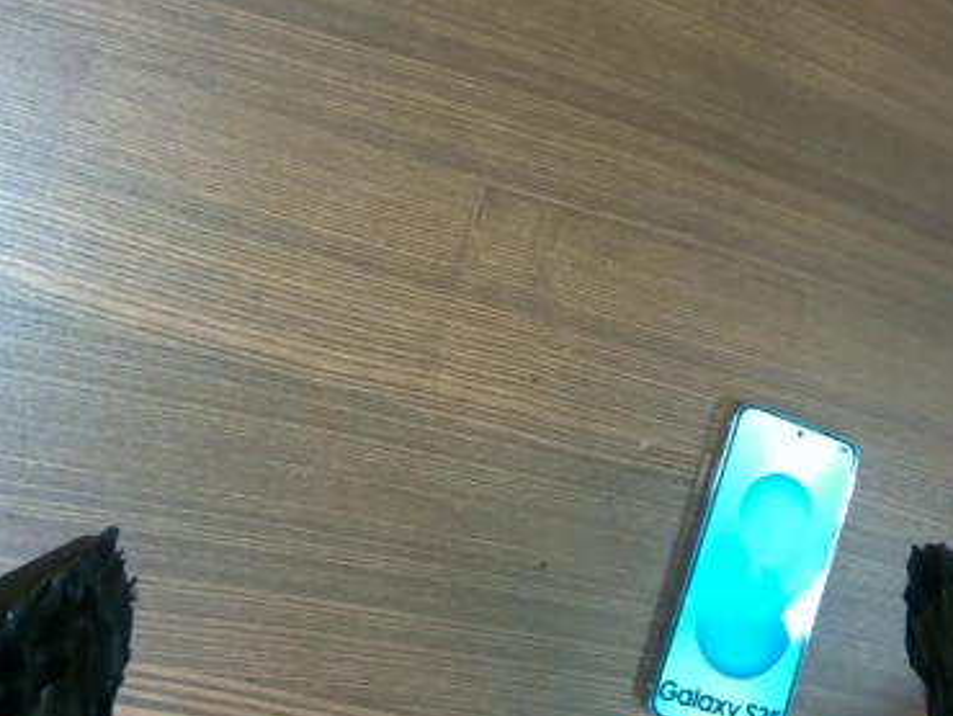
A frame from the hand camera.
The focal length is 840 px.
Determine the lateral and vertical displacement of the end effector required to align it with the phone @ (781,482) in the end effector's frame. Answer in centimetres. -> right by 11.6, then down by 18.0
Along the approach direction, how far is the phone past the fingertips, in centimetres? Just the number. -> 24.3
